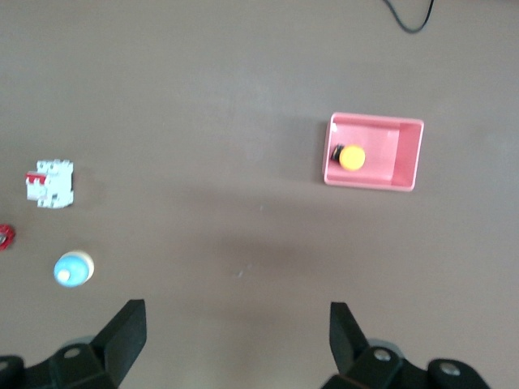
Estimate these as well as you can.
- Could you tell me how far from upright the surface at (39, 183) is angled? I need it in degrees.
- 73°
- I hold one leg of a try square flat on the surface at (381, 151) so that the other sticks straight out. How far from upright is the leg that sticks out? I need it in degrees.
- 1°
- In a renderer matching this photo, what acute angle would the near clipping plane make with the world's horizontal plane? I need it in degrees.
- 9°
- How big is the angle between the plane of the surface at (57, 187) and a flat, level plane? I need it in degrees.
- 83°
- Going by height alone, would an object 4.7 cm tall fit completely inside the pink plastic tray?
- yes
